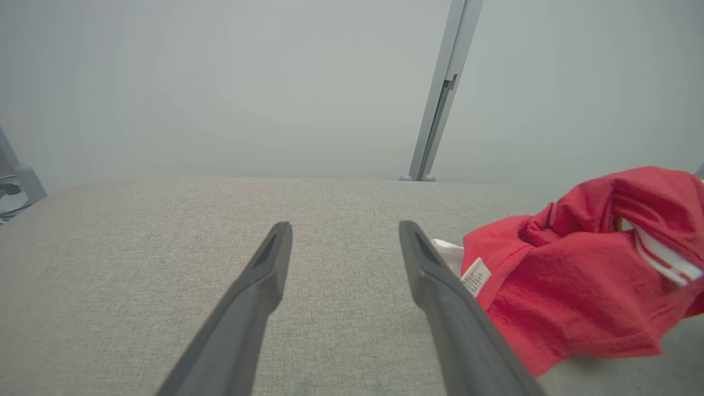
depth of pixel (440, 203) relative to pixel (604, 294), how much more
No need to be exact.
21 cm.
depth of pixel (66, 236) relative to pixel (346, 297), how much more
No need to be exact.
4 cm.
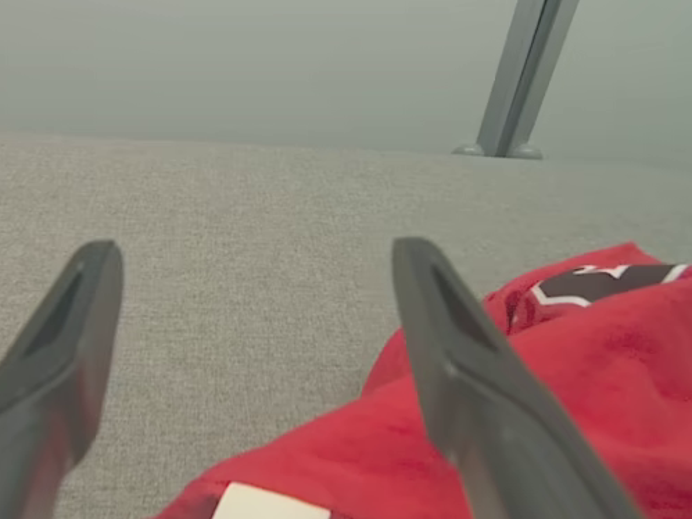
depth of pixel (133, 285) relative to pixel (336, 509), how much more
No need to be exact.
14 cm.
